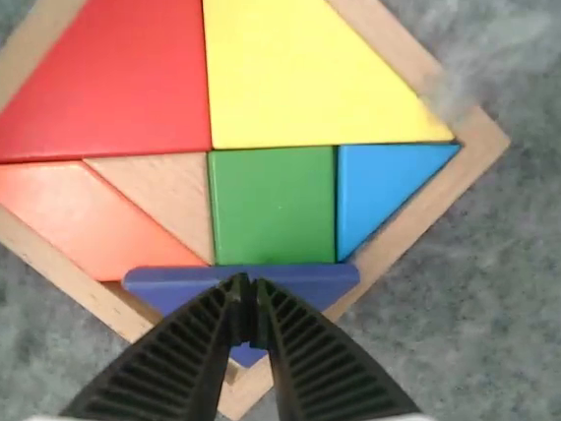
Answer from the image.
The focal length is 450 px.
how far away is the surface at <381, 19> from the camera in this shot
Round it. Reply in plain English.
Estimated at 12 centimeters.
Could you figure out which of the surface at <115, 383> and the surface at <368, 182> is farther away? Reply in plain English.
The surface at <368, 182> is the farther one.
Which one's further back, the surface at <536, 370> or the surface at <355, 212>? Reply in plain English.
It would be the surface at <536, 370>.
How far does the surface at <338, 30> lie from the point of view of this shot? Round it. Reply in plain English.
Roughly 12 centimeters.
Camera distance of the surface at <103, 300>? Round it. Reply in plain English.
13 centimeters.
